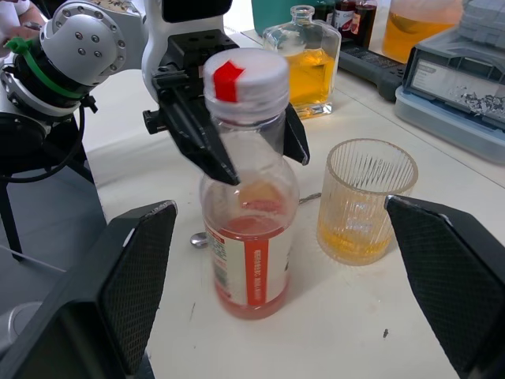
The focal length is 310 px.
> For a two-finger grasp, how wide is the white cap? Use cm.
Roughly 3.7 centimeters.
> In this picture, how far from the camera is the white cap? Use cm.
Roughly 12.7 centimeters.
